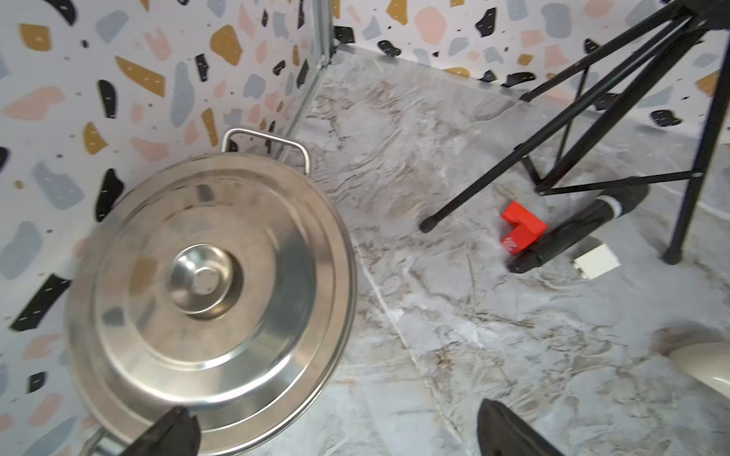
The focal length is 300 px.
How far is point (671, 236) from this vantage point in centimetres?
49.1

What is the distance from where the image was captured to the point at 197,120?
373 millimetres

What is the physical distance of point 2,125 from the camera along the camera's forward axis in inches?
7.80

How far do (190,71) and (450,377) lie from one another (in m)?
0.478

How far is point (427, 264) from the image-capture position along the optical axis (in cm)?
45.4

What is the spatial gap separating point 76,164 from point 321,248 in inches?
9.11

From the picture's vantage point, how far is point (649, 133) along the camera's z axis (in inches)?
22.43

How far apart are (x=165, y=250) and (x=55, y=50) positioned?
0.534 ft

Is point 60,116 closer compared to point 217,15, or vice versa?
point 60,116

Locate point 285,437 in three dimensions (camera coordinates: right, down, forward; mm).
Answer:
(-101, 249, 357)

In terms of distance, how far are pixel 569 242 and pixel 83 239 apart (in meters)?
0.592

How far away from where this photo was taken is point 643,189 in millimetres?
477

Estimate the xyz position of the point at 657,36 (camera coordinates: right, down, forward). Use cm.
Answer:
(25.2, -15.5, 29.9)

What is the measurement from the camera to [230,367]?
229 mm

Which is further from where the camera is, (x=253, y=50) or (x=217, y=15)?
(x=253, y=50)

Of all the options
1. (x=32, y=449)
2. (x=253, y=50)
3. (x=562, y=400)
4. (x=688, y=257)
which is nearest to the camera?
(x=32, y=449)

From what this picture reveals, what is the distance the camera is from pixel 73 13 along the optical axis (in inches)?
8.86
